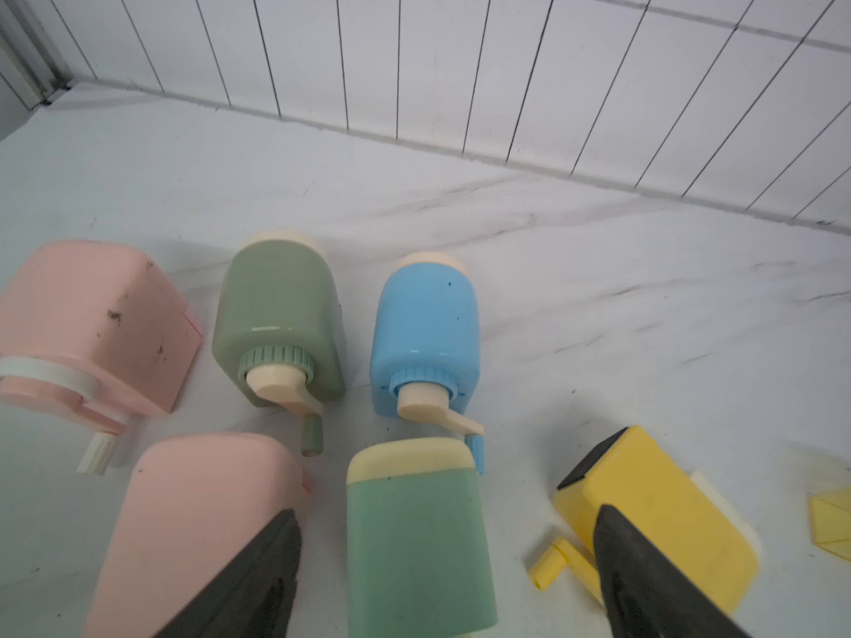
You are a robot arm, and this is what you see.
From where the fingers are now, what move reaches the mint green sharpener at 417,541? Give all three directions. A rough figure will do. Reply in plain English. -> From the current fingertip position, the mint green sharpener at 417,541 is reached by moving 1 centimeter left, 4 centimeters down and 2 centimeters forward.
left or right to line up w/ the yellow sharpener at 663,517? Reply in plain English. -> The lateral correction needed for the yellow sharpener at 663,517 is to the right.
if the hand moves 3 centimeters straight ahead, does it still fall short of the yellow sharpener at 663,517
True or false? -> true
